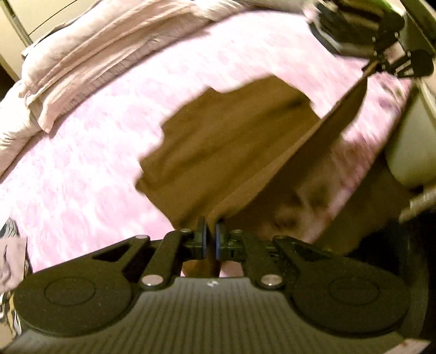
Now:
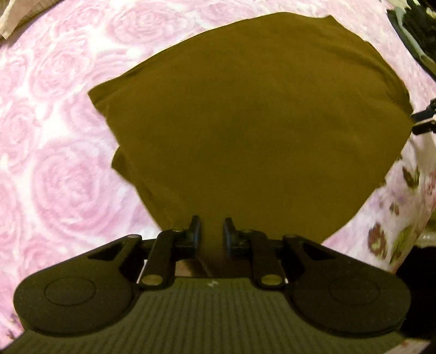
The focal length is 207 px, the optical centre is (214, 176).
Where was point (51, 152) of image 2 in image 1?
[102, 189]
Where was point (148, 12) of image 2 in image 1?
[134, 111]
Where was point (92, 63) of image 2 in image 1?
[113, 144]
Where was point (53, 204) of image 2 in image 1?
[106, 210]
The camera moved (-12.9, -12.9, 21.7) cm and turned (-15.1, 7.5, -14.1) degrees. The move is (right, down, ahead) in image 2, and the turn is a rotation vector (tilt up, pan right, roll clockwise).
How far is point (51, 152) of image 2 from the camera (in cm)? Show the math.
Same point in image 1: (102, 189)
Lens distortion: too large to triangulate
Estimated depth ≈ 18.4 cm
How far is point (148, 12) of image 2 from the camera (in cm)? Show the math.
Same point in image 1: (134, 111)
Lens distortion: too large to triangulate
Estimated depth ≈ 23.2 cm
